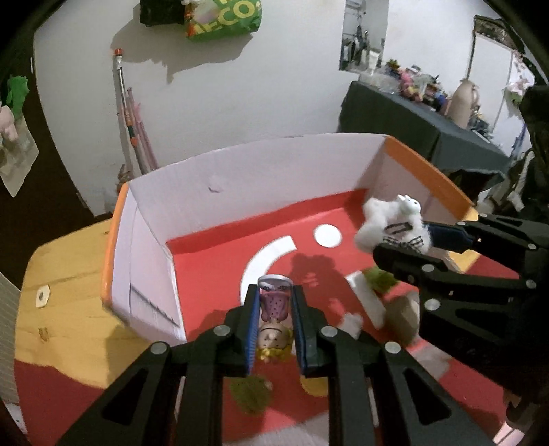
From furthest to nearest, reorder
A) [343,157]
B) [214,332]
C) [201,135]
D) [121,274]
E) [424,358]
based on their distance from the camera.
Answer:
[201,135] > [343,157] > [424,358] > [121,274] > [214,332]

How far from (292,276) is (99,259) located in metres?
0.27

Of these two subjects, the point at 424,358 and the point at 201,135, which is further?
the point at 201,135

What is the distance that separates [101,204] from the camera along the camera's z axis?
1107mm

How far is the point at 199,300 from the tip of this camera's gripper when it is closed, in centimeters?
10.0

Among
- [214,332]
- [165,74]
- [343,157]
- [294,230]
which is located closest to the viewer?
[214,332]

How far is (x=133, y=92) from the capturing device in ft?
2.22

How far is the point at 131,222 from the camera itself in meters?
0.14

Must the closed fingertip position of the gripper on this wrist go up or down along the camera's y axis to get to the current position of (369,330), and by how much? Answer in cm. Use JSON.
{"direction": "down", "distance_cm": 5.3}

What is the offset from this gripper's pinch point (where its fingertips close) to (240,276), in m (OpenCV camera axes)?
(-0.035, 0.004, 0.079)

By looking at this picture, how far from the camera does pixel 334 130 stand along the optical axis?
118.1 cm

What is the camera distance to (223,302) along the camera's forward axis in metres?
0.19

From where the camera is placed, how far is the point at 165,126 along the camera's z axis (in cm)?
89.5

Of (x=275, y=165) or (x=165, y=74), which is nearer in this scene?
(x=275, y=165)

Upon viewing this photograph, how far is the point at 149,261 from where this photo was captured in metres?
0.16

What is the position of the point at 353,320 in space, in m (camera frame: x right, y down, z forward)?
(0.066, 0.070, 0.160)

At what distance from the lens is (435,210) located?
169mm

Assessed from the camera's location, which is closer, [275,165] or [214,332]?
[214,332]

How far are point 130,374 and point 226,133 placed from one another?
3.935 feet

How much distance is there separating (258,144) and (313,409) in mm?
230

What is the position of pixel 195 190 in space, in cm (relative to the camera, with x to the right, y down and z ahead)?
(-7.2, -4.3, 17.8)

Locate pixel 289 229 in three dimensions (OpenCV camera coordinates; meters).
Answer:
(0.017, -0.010, 0.246)

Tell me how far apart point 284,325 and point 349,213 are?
195 mm

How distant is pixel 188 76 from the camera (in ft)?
2.38

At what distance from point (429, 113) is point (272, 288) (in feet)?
3.75

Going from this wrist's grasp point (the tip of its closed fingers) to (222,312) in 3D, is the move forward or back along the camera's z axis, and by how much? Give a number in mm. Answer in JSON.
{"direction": "forward", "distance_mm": 55}

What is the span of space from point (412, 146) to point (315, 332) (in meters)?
0.92
